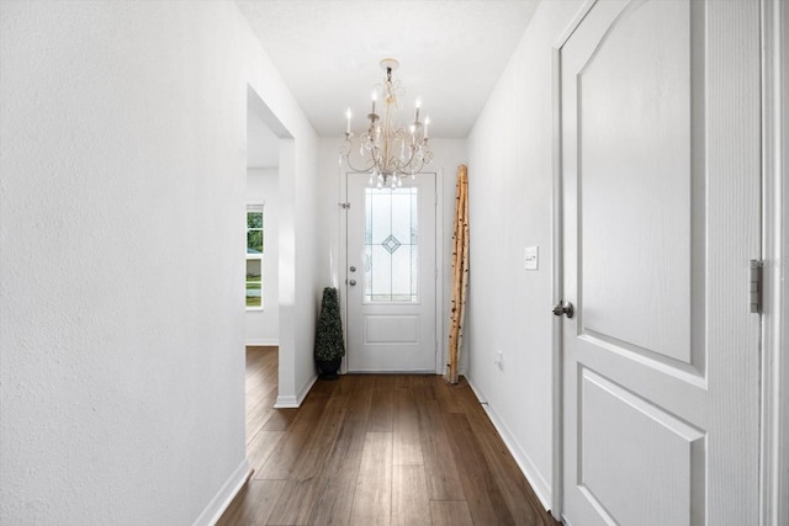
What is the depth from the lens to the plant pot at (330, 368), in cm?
378.9
